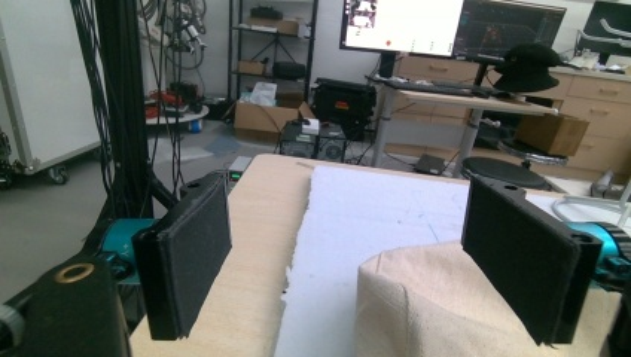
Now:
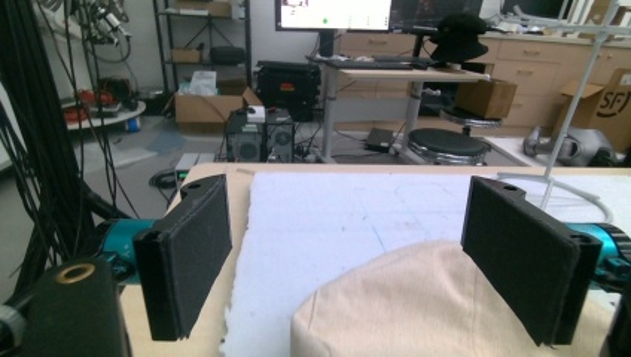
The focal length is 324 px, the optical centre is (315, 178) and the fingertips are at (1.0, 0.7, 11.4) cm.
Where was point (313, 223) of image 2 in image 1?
[370, 213]
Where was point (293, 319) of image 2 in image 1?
[361, 267]
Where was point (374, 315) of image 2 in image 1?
[435, 284]
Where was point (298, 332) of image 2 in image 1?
[366, 276]
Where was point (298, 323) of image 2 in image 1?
[366, 270]
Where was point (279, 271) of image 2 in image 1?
[337, 246]
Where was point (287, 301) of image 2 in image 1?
[344, 270]
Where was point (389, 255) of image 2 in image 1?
[448, 243]
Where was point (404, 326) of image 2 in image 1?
[463, 300]
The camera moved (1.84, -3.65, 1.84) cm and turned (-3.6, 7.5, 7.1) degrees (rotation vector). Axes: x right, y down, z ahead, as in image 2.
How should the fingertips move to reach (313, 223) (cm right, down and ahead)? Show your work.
Same point in image 1: (370, 213)
Lens distortion: small
Without the rotation = (370, 213) rotated by (3.6, -7.5, -7.1) degrees = (330, 188)
Disparity in y = 188 - 223 = -35 px
Pixels from centre = 188 - 178 = 10 px
Depth = (focal length * move down - pixels from centre * move ahead) / disparity = (324 * (-3.65) - 10 * 1.84) / (-35) = (-1182.6 - 18.4) / (-35) = -1201 / (-35) = 34.3 cm
Right of the camera = (x - centre x) * depth / focal length = (313 - 315) * 34.3 / 324 = -0.2 cm
Down from the camera = (y - centre y) * depth / focal length = (223 - 178) * 34.3 / 324 = 4.8 cm
Offset = (right, down, depth) - fingertips = (-0.2, 4.8, 34.3) - (1.0, 0.7, 11.4) = (-1.2, 4.1, 22.9) cm
Between the fingers? no
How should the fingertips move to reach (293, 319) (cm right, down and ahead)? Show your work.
Same point in image 1: (361, 267)
Lens distortion: small
Without the rotation = (361, 267) rotated by (3.6, -7.5, -7.1) degrees = (327, 241)
Disparity in y = 241 - 319 = -78 px
Pixels from centre = 241 - 178 = 63 px
Depth = (focal length * move down - pixels from centre * move ahead) / disparity = (324 * (-3.65) - 63 * 1.84) / (-78) = (-1182.6 - 115.92) / (-78) = -1298.52 / (-78) = 16.6 cm
Right of the camera = (x - centre x) * depth / focal length = (293 - 315) * 16.6 / 324 = -1.1 cm
Down from the camera = (y - centre y) * depth / focal length = (319 - 178) * 16.6 / 324 = 7.2 cm
Offset = (right, down, depth) - fingertips = (-1.1, 7.2, 16.6) - (1.0, 0.7, 11.4) = (-2.1, 6.5, 5.2) cm
Between the fingers? no
